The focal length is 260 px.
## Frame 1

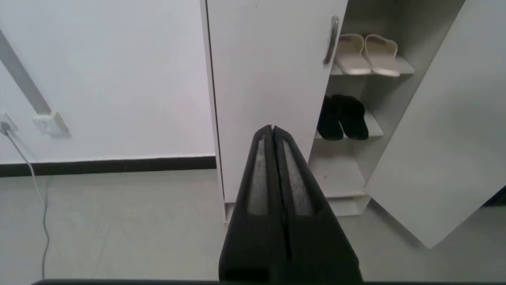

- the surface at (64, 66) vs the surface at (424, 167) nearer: surface at (424, 167)
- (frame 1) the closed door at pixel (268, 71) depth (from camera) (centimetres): 48
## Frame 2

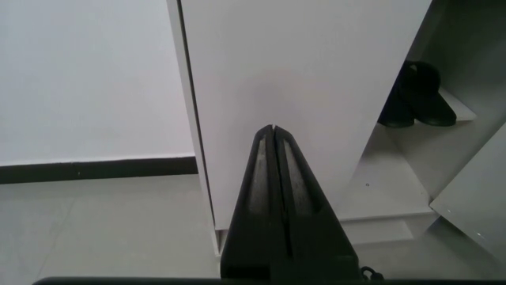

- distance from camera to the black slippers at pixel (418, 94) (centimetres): 44
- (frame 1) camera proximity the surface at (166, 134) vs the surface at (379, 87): surface at (379, 87)
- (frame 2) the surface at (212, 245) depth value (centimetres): 59
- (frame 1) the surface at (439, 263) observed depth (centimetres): 81
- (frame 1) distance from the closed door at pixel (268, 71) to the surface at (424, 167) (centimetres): 44
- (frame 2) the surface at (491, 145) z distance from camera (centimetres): 39
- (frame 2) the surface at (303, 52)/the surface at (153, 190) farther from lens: surface at (153, 190)
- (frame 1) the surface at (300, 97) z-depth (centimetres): 54
